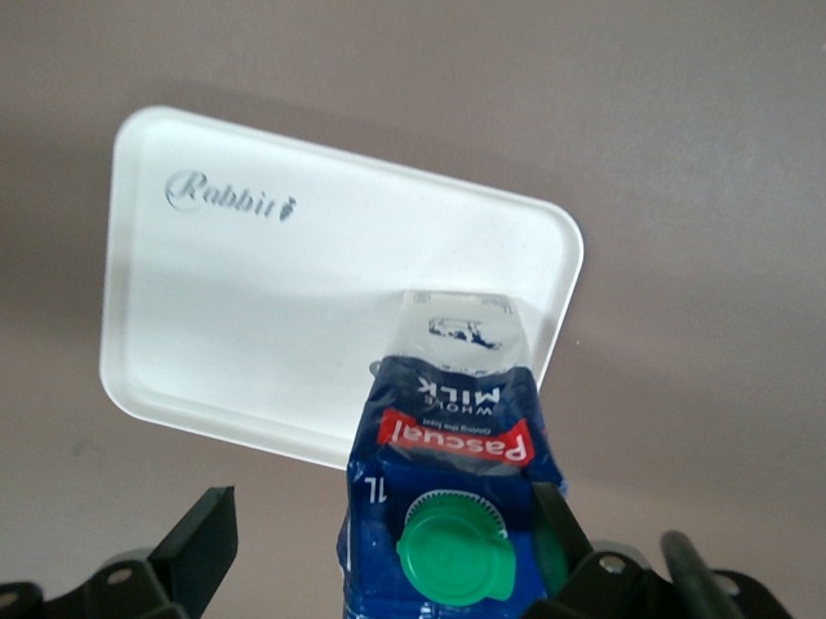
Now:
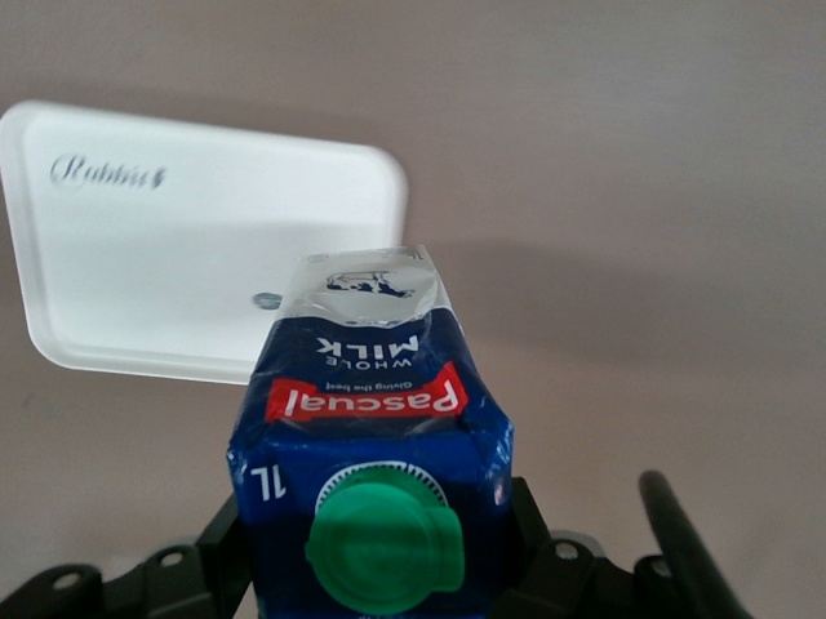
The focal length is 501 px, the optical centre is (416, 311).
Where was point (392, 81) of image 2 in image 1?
[593, 129]
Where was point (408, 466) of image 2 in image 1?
moved
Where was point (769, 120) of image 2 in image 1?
out of view
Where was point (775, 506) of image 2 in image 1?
out of view
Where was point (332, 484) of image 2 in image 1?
moved
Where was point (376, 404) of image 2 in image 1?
moved
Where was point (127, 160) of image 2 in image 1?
[252, 185]
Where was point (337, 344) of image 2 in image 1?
moved
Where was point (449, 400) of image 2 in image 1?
moved
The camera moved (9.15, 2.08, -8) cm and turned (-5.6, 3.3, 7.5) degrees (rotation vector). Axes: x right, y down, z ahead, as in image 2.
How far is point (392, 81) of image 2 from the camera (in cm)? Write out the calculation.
Match in image 1: (593, 129)
Lens distortion: small
Corrected for the turn = (593, 129) rotated by (5.6, -3.3, -7.5) degrees = (539, 55)
Shift in x = 539 - 392 = 147 px
Pixels from centre = 539 - 416 = 123 px
Depth = (focal length * move right - pixels from centre * move ahead) / shift = (501 * 9.15 - 123 * (-8)) / 147 = (4584.15 - (-984)) / 147 = 5568.15 / 147 = 37.9 cm
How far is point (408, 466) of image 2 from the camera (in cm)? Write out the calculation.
Match in image 1: it moved, so can't triangulate
Estimated depth ≈ 11.4 cm
